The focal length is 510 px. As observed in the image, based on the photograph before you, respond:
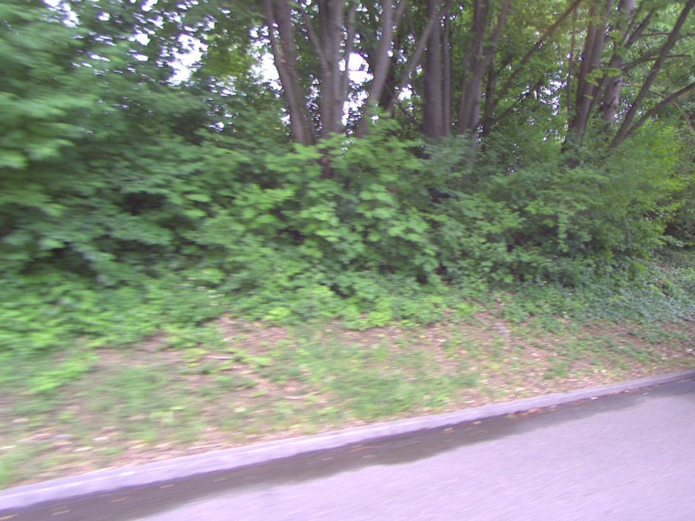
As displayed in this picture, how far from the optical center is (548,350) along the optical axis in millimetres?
6654

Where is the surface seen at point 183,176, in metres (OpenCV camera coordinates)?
(-2.07, -1.02, 6.57)

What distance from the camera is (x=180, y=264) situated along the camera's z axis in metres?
6.27

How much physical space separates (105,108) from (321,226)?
2.63 metres

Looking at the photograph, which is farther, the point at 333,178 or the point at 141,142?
the point at 333,178

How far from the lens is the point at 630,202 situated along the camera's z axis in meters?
10.6

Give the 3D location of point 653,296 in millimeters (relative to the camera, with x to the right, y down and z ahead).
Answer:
(5802, 663, 9593)

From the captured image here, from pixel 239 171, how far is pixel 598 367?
545cm

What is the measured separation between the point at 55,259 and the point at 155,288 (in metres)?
1.22

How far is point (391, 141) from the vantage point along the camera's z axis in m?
6.58

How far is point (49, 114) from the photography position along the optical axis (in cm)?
448

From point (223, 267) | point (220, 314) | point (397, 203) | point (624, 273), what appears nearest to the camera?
point (220, 314)

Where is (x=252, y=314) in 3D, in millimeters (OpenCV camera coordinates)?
(-1082, 601, 5900)

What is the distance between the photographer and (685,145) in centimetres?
1567

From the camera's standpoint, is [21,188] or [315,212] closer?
[21,188]

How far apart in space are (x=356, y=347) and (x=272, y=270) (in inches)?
57.3

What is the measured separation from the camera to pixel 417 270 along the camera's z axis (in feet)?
25.9

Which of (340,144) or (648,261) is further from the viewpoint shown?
(648,261)

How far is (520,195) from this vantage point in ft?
29.0

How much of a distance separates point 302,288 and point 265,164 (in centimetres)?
167

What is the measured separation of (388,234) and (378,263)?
1.79 ft

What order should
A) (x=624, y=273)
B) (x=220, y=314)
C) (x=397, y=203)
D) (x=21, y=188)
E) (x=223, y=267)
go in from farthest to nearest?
(x=624, y=273) > (x=397, y=203) > (x=223, y=267) > (x=220, y=314) > (x=21, y=188)

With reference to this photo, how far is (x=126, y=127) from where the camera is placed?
19.6 ft
